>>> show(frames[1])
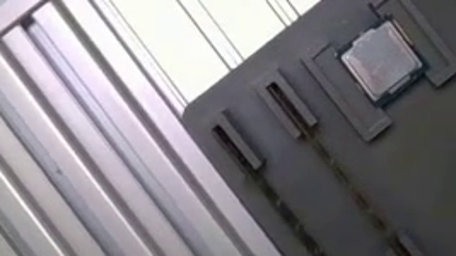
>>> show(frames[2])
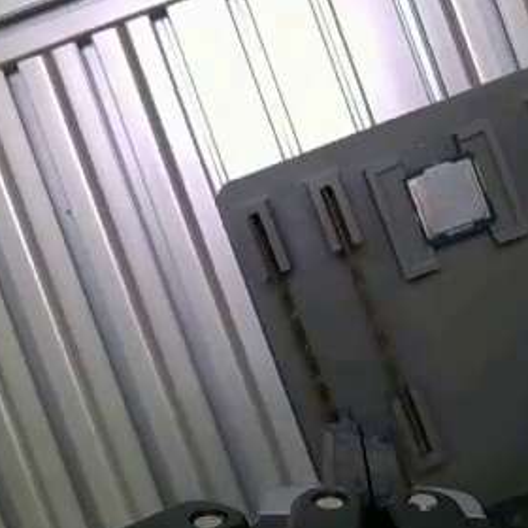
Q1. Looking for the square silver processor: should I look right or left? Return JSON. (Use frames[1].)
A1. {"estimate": "right"}

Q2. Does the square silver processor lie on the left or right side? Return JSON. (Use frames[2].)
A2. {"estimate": "right"}

